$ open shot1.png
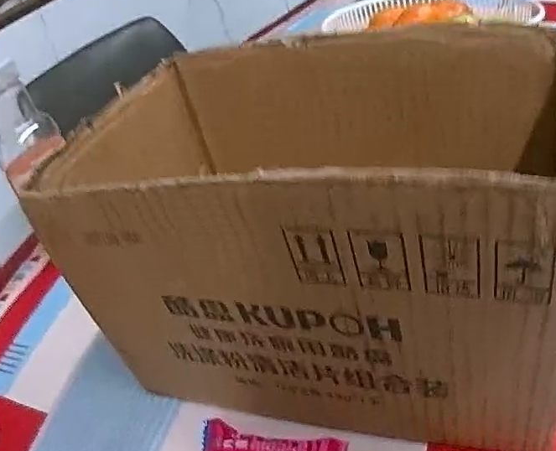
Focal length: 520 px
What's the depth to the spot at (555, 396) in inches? 6.4 inches
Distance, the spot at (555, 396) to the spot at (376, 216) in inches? 3.9 inches
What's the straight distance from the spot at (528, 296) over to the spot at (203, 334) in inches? 5.5 inches
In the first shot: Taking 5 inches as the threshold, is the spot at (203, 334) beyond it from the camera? yes
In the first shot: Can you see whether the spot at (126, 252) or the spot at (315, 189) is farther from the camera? the spot at (126, 252)
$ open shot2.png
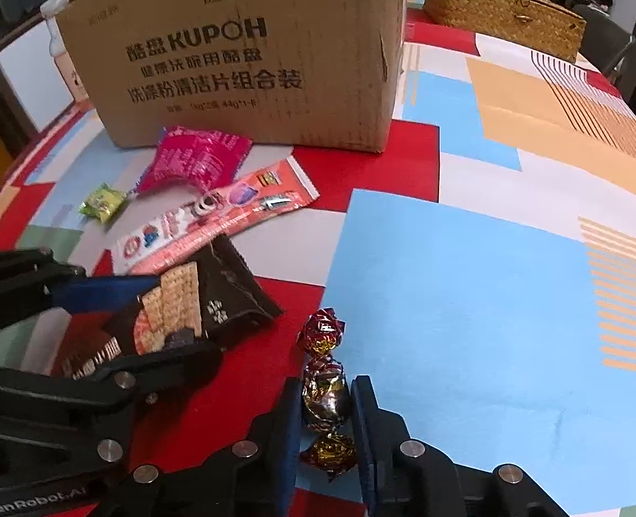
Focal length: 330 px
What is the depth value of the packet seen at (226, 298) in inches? 5.4 inches
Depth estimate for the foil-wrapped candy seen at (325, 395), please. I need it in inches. 4.0 inches
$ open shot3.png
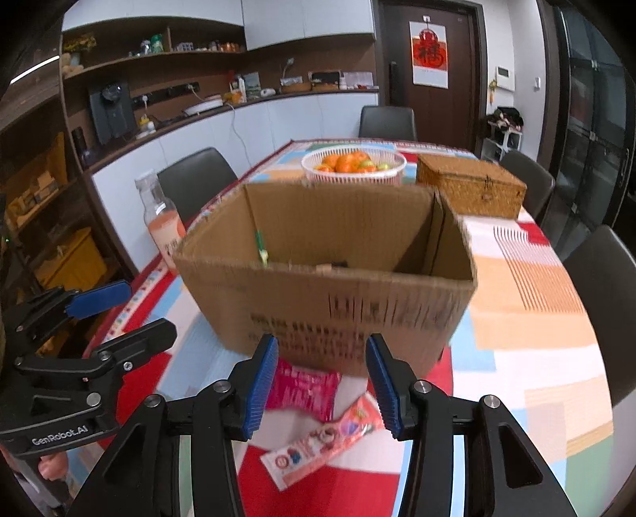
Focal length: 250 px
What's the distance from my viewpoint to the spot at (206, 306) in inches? 8.4 inches
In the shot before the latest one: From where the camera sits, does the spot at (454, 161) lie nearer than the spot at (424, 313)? no
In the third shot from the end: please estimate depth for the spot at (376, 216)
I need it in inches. 5.7 inches
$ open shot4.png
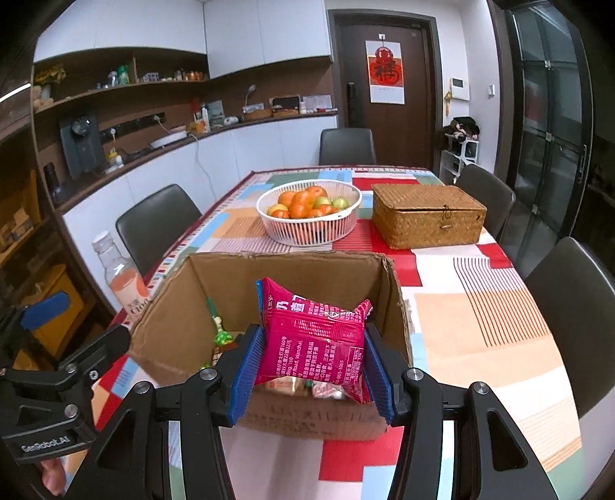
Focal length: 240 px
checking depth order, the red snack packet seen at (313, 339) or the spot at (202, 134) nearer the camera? the red snack packet seen at (313, 339)
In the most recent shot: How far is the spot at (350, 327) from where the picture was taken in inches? 4.0 inches
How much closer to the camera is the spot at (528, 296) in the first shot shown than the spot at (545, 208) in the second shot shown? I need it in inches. 1.3 inches
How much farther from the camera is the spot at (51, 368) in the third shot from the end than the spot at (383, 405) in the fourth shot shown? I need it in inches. 3.0 inches
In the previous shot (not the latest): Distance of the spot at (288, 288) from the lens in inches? 6.3 inches
